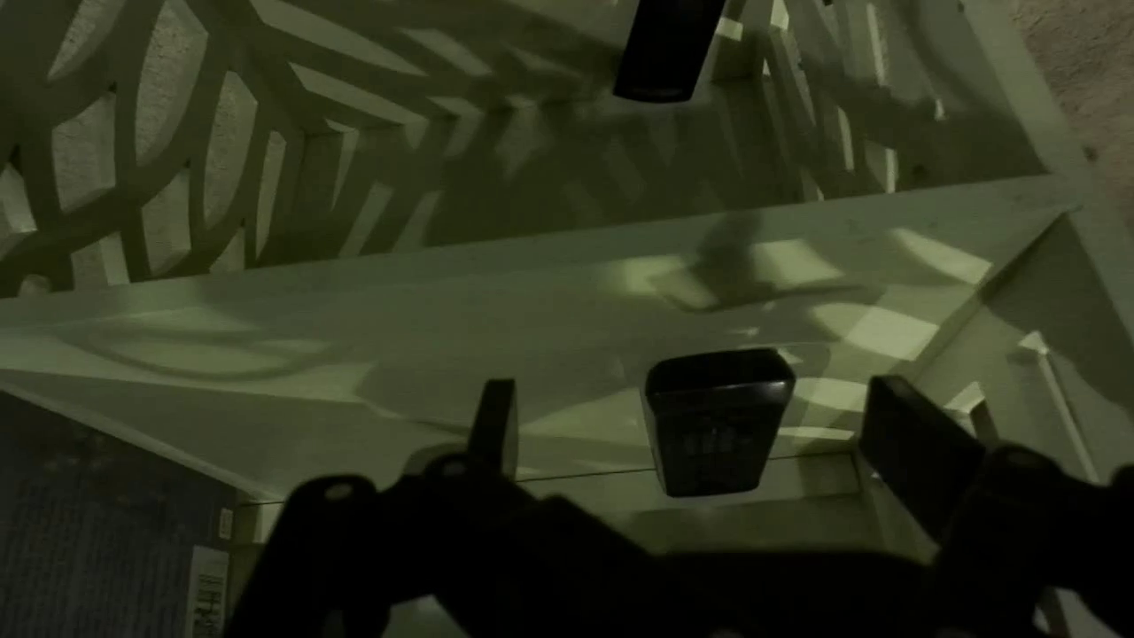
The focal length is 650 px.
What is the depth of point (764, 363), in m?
0.23
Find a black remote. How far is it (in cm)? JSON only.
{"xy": [719, 425], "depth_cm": 25.4}
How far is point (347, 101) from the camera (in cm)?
52.1
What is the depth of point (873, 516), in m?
0.34
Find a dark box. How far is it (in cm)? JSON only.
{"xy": [97, 531], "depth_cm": 26.3}
